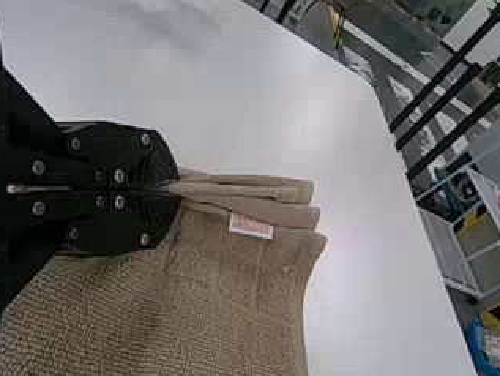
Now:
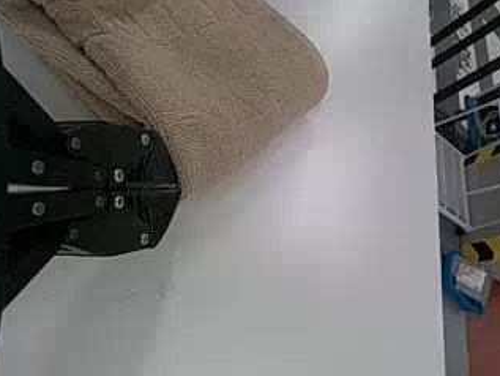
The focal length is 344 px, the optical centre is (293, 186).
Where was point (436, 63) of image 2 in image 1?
[399, 147]
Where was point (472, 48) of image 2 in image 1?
[427, 127]
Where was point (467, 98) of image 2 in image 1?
[437, 170]
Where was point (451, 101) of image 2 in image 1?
[423, 176]
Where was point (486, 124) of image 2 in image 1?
[461, 189]
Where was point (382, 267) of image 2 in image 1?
[406, 350]
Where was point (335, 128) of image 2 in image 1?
[326, 221]
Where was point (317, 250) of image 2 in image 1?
[337, 344]
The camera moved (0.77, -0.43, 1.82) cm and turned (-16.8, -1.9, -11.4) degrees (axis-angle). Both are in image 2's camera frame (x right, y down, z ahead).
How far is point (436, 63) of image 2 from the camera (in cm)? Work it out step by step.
In image 1: (399, 147)
Lens distortion: small
Without the rotation = (399, 147) rotated by (16.8, 1.9, 11.4) degrees = (436, 64)
Shift in y = 64 − 63 = 1 px, too small to triangulate
Depth by eye ≈ 222.9 cm
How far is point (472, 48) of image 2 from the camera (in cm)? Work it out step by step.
In image 1: (427, 127)
Lens distortion: small
Without the rotation = (427, 127) rotated by (16.8, 1.9, 11.4) degrees = (474, 47)
Shift in x = 474 − 472 = 2 px, too small to triangulate
Depth by eye ≈ 350.8 cm
